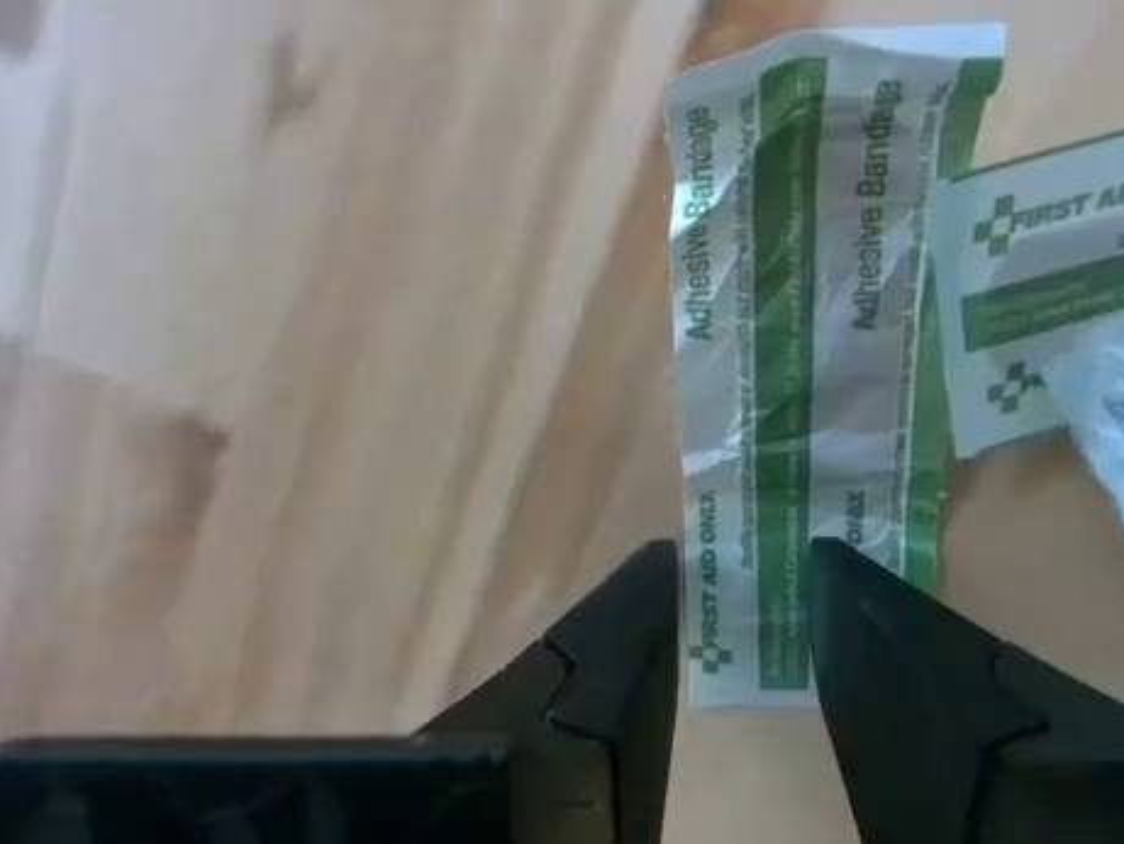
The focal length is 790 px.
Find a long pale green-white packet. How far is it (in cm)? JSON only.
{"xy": [822, 123], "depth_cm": 8.7}
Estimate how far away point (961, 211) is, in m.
0.09
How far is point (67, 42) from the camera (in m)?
0.10
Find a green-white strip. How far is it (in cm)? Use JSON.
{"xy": [796, 81], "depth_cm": 8.6}
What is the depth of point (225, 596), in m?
0.11
